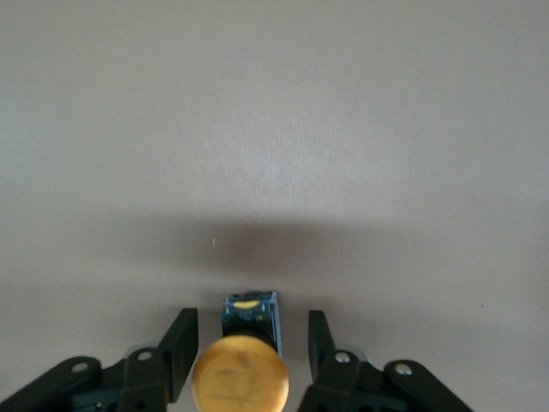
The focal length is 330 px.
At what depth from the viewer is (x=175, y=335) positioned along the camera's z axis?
0.130m

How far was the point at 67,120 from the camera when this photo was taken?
19.9cm

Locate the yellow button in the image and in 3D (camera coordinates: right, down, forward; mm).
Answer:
(240, 376), at (-14, 64, 125)

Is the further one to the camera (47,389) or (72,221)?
(72,221)

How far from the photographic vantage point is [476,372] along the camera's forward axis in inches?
7.88

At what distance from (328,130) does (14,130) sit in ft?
0.624

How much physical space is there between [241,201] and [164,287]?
0.231ft

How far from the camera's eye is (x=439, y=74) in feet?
0.640

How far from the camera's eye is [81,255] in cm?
20.1

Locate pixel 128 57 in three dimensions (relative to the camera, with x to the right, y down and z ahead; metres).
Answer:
(-0.089, -0.089, 0.197)

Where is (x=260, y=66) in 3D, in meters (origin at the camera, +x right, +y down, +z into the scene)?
(-0.010, -0.084, 0.196)

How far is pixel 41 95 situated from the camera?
19.9 cm

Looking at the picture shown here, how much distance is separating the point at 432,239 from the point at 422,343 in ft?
0.210

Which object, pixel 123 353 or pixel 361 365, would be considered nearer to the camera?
pixel 361 365

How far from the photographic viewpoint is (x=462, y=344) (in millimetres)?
200

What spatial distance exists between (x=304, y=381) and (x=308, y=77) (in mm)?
183

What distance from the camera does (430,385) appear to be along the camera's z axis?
0.324 ft
